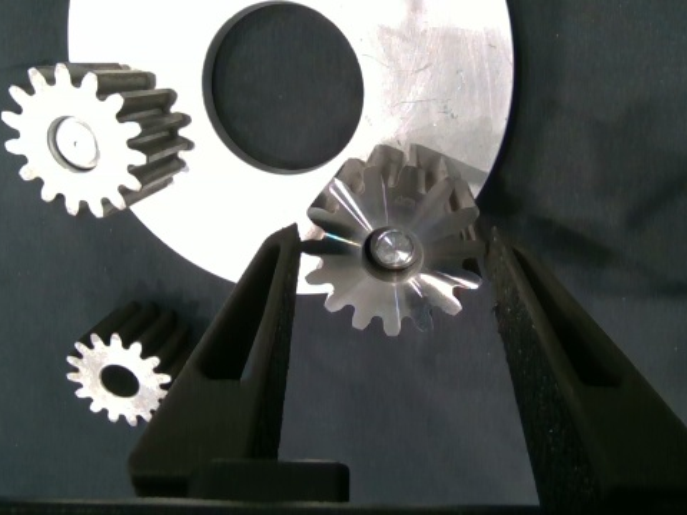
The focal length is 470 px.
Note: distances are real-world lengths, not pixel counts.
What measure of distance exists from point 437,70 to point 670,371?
0.14 meters

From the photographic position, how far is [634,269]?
159mm

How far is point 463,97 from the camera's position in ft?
0.44

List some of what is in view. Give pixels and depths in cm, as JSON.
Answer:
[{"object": "larger gear", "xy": [394, 258], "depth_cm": 12.3}, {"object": "smaller gear", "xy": [119, 378], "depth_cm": 17.9}, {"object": "polished disc", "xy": [452, 86], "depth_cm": 13.4}, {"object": "dark cloth", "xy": [670, 129], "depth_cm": 14.0}]

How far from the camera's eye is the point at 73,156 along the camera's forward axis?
0.13 m

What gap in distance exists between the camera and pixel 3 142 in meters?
0.17

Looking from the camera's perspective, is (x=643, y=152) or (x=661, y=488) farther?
(x=643, y=152)

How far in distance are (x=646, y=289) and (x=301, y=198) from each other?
0.12m

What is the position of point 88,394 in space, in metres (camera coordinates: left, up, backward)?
(0.098, -0.053, -0.179)

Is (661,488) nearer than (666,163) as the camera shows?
Yes

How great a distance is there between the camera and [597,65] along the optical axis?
136mm

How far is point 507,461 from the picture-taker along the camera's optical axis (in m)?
0.20

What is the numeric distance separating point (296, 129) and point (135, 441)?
16.8 cm

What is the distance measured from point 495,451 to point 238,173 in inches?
6.07

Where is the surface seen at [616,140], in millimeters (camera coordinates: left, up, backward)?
(-86, 37, -143)

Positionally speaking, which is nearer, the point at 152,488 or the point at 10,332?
the point at 152,488

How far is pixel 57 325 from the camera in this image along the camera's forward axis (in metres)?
0.20

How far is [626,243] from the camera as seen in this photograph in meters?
0.16
